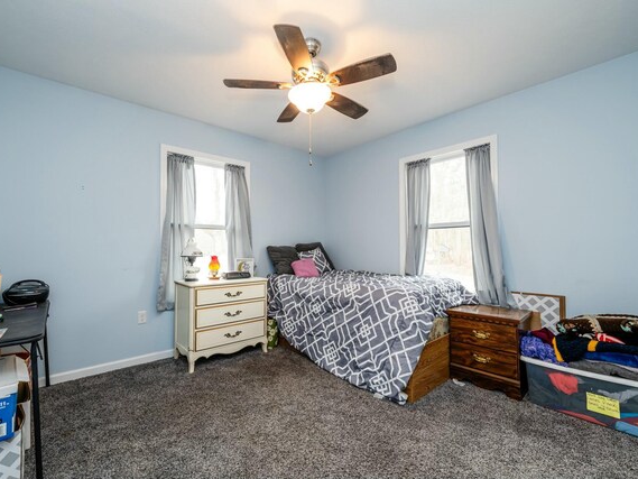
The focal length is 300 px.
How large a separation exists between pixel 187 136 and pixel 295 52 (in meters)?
1.88

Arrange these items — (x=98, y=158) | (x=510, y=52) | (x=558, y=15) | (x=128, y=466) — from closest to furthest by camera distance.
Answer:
(x=128, y=466) < (x=558, y=15) < (x=510, y=52) < (x=98, y=158)

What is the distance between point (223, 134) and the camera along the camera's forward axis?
3.31 m

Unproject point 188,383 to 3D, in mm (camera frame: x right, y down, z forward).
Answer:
(-1040, 1140, 2307)

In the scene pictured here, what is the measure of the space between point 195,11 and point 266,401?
249cm

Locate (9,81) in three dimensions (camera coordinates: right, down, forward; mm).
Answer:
(-2333, -1190, 2131)

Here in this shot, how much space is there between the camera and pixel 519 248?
2638 millimetres

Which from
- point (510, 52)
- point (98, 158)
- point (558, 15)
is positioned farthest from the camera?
point (98, 158)

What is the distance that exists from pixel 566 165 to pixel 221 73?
9.21ft

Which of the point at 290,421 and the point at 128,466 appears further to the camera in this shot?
the point at 290,421

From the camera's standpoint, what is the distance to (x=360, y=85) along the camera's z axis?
246 cm

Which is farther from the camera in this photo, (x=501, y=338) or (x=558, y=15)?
(x=501, y=338)

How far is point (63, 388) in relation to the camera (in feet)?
7.12

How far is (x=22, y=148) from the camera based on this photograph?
7.13 ft

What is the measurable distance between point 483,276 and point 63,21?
11.8ft

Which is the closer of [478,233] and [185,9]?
[185,9]

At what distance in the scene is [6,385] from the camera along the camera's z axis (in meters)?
1.09

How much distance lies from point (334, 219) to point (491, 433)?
2976 mm

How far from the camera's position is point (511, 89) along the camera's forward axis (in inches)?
102

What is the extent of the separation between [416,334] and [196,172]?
2.70 metres

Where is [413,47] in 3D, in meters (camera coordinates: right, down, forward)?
(0.64, -1.31, 2.04)

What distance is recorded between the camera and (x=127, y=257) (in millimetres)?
2635

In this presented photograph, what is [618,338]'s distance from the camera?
76.9 inches
